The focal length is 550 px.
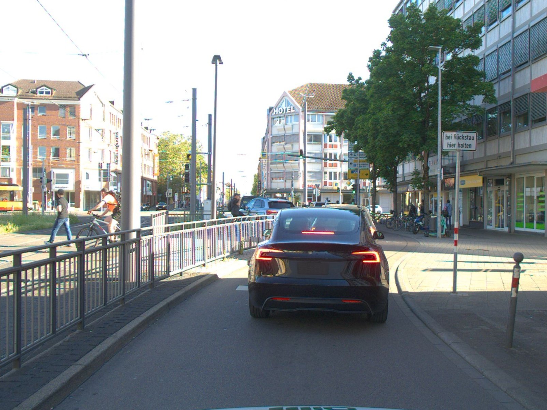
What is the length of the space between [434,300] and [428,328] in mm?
1898

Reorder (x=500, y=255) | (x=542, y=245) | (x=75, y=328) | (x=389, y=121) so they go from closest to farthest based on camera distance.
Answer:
(x=75, y=328) < (x=500, y=255) < (x=542, y=245) < (x=389, y=121)

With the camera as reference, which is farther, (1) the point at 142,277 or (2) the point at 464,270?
(2) the point at 464,270

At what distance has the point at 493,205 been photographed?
104 feet

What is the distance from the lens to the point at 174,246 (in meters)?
9.84

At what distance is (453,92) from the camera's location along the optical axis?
27.9 meters

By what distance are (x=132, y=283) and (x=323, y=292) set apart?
2845 mm

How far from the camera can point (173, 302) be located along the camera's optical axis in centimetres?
787

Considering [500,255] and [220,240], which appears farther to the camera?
[500,255]

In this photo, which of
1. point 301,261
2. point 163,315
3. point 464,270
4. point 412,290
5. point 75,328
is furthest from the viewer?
point 464,270

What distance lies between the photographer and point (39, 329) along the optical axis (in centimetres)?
491

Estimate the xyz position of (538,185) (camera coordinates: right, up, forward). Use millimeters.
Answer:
(14149, 1014, 29186)

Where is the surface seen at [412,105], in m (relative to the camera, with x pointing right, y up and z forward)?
(7.63, 5.21, 30.20)

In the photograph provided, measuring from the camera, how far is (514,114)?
29.1 meters

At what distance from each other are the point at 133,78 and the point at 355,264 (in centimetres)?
547

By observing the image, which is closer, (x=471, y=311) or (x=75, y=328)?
(x=75, y=328)

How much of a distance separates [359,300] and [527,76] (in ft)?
83.4

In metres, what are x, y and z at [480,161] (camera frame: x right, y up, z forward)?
(12.70, 2.57, 33.60)

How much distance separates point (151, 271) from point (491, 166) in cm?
2789

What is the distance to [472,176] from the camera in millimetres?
30738

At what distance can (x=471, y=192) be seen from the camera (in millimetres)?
36180

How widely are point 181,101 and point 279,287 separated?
20727mm

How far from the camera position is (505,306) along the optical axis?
8.05m
